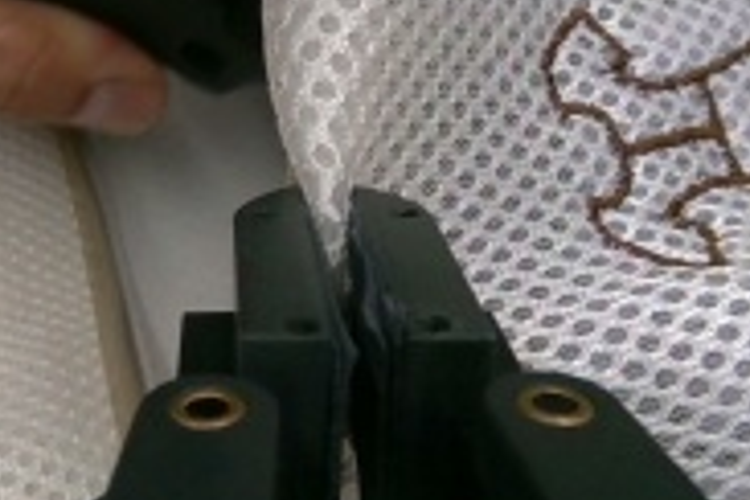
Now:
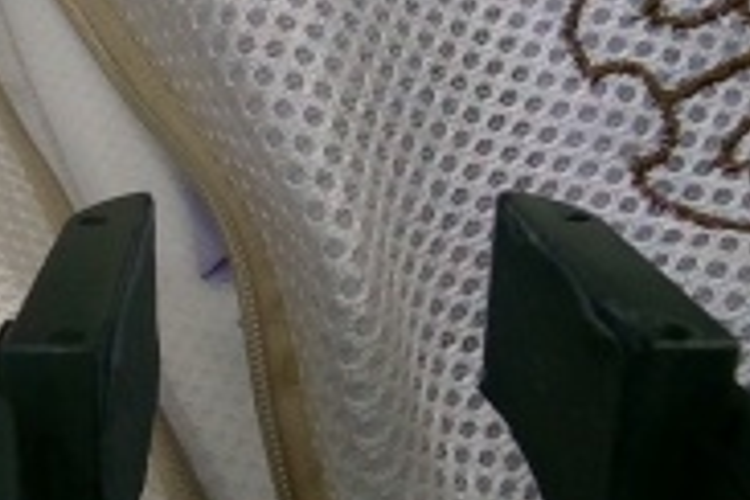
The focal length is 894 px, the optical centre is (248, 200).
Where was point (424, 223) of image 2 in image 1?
hidden
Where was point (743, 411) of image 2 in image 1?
on the gripper
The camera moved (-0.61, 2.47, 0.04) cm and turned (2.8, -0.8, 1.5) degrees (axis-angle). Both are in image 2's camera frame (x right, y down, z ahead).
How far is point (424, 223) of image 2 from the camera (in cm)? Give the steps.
Match in image 1: hidden, so can't triangulate
Depth by eye ≈ 15.9 cm
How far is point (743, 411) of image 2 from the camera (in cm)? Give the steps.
Match in image 1: it moves with the camera, so can't triangulate
Depth by eye ≈ 6.9 cm
